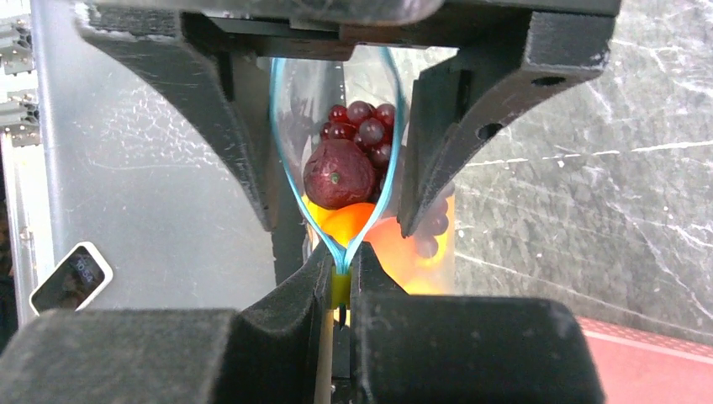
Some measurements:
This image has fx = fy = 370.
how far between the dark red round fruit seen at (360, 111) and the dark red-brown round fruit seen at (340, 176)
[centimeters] 6.2 centimeters
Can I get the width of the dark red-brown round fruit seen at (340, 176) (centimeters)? 5.2 centimeters
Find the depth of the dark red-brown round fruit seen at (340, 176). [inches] 10.4 inches
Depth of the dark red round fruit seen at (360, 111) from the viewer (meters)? 0.291 meters
